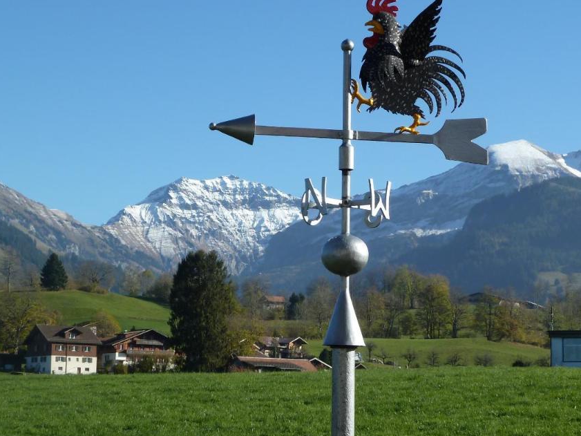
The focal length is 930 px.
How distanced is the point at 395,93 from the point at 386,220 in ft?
2.68

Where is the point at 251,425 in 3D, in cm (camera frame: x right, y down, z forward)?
(-80, 419, 1873)

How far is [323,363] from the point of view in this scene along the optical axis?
78103mm

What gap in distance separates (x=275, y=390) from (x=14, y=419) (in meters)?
7.19

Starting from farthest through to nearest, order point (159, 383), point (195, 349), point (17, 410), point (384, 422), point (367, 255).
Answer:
point (195, 349) > point (159, 383) > point (17, 410) > point (384, 422) > point (367, 255)

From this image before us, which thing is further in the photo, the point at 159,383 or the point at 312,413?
the point at 159,383

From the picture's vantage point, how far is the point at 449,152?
18.7 feet

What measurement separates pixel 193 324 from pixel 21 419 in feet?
158

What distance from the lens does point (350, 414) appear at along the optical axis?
524 centimetres

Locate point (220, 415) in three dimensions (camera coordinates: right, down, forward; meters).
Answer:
(-1.54, 4.35, 20.40)

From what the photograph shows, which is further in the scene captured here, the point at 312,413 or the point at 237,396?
the point at 237,396

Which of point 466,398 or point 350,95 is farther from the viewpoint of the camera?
point 466,398

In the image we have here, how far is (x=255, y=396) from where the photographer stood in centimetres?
2392

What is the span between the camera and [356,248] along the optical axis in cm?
519

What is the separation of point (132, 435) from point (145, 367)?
42.8 meters

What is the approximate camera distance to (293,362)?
76.4 metres

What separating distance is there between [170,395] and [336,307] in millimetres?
20752

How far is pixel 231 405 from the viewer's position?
2231cm

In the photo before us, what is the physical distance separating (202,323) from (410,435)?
53039 mm

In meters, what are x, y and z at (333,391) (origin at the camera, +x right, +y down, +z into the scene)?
(0.24, 0.98, 5.27)

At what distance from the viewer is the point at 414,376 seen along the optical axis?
27.9 metres

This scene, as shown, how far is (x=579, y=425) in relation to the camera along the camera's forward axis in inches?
693

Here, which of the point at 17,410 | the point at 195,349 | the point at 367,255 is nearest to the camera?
the point at 367,255
